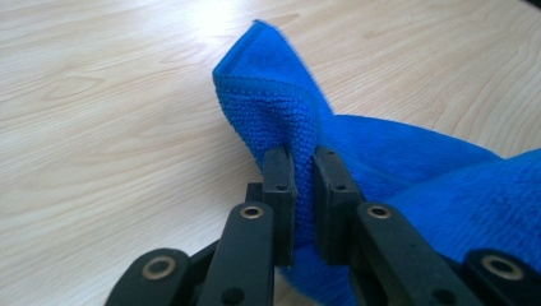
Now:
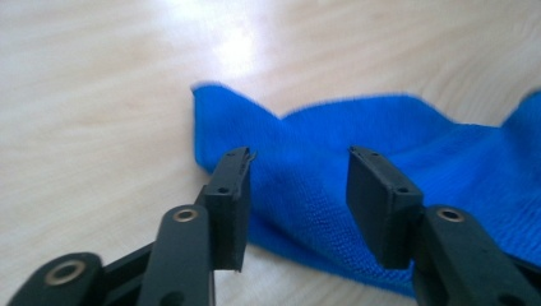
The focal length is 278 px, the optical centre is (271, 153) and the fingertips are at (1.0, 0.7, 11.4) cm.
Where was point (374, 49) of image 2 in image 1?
[367, 81]
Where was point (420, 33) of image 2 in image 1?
[420, 58]
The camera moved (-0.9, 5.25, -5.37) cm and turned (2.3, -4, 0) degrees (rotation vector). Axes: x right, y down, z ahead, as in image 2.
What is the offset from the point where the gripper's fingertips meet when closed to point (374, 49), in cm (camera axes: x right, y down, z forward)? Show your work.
Same point in image 1: (367, 81)
Lens distortion: small
Corrected for the turn = (367, 81) rotated by (-2.3, 4, 0) degrees = (388, 91)
Disparity in y = 91 - 49 = 42 px
Pixels from centre = 91 - 153 = -62 px
Depth = (focal length * move down - pixels from centre * move ahead) / disparity = (278 * 5.25 - (-62) * (-5.37)) / 42 = (1459.5 - 332.94) / 42 = 1126.56 / 42 = 26.8 cm
Right of the camera = (x - centre x) * depth / focal length = (374 - 271) * 26.8 / 278 = 9.9 cm
Down from the camera = (y - centre y) * depth / focal length = (49 - 153) * 26.8 / 278 = -10.0 cm
Offset = (right, down, depth) - fingertips = (9.9, -10.0, 26.8) - (1.0, 0.7, 11.4) = (8.9, -10.7, 15.4) cm
If I closed now, would that point be between the fingertips? no
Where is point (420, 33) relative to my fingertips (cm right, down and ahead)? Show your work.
Same point in image 1: (420, 58)
Lens distortion: small
Corrected for the turn = (420, 58) rotated by (-2.3, 4, 0) degrees = (444, 67)
Disparity in y = 67 - 33 = 34 px
Pixels from centre = 67 - 153 = -86 px
Depth = (focal length * move down - pixels from centre * move ahead) / disparity = (278 * 5.25 - (-86) * (-5.37)) / 34 = (1459.5 - 461.82) / 34 = 997.68 / 34 = 29.3 cm
Right of the camera ≈ 15.9 cm
Down from the camera ≈ -12.8 cm
Offset = (right, down, depth) - fingertips = (15.9, -12.8, 29.3) - (1.0, 0.7, 11.4) = (14.9, -13.5, 17.9) cm
If I closed now, would that point be between the fingertips? no
